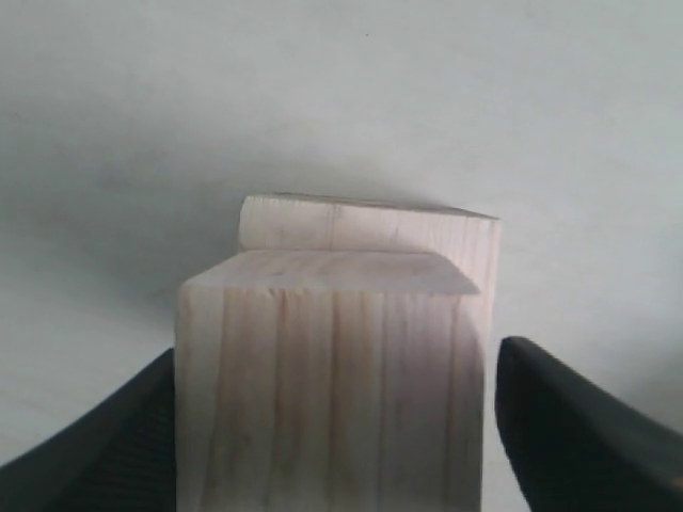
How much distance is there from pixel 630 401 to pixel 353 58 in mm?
197

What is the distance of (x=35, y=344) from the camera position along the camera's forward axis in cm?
25.8

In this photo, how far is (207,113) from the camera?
0.791ft

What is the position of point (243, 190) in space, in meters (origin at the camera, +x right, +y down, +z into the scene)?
(-0.044, -0.021, 0.243)

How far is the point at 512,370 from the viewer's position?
108mm

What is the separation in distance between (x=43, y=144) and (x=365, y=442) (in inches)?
8.80

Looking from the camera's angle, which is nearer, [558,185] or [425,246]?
[425,246]

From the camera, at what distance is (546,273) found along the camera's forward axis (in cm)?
23.5

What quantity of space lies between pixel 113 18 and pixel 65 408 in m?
0.186

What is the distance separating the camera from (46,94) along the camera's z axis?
0.247 meters

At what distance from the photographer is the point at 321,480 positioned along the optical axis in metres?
0.098

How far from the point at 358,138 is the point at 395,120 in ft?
0.060

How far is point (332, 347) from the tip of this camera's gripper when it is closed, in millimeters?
26

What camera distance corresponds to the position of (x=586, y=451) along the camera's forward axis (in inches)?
3.20

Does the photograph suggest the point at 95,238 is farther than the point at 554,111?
Yes

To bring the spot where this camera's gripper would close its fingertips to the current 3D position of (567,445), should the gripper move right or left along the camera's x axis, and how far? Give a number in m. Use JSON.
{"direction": "right", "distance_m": 0.036}

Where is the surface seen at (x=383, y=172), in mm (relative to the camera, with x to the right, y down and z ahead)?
(20, -29, 237)

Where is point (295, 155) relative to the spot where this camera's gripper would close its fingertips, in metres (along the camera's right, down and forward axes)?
(-0.022, -0.070, 0.119)

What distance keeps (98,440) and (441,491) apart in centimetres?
6.0

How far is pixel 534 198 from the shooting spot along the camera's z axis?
23.3 cm

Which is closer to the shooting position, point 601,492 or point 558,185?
point 601,492

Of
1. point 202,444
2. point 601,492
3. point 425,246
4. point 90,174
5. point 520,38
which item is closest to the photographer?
point 601,492

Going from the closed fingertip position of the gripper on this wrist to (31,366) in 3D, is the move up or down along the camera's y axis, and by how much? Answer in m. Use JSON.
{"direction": "down", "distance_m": 0.030}

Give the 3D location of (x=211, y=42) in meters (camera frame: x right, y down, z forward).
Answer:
(-0.058, -0.087, 0.238)

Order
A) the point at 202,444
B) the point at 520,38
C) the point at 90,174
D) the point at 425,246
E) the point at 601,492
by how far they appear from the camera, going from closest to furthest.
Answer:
the point at 601,492
the point at 202,444
the point at 425,246
the point at 520,38
the point at 90,174

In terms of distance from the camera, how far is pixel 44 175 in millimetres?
250

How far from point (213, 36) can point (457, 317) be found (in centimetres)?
19.2
